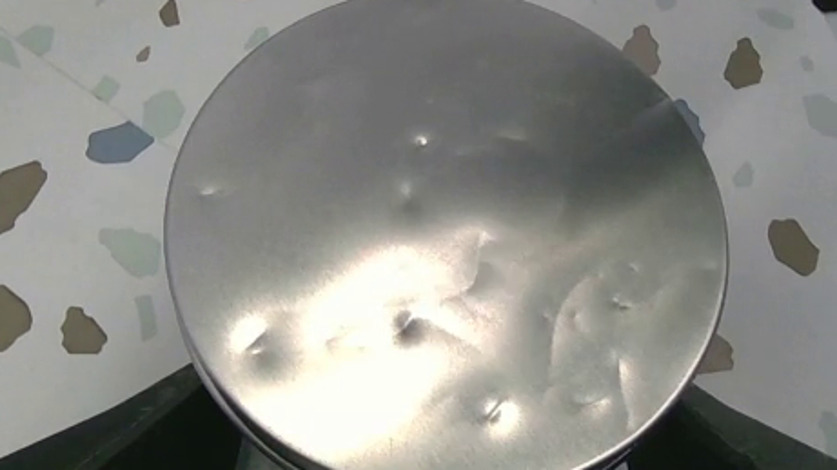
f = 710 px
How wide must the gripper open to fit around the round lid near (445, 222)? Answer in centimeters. 7.8 cm
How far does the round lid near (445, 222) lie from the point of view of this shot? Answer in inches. 3.9 in
